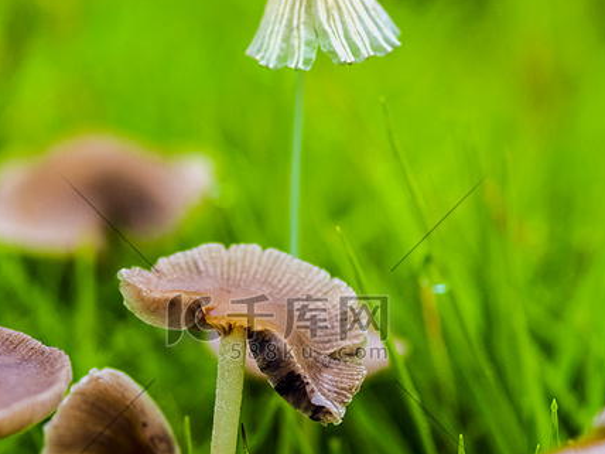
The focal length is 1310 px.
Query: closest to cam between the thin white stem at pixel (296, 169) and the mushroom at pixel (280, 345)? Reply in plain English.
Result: The mushroom is closer.
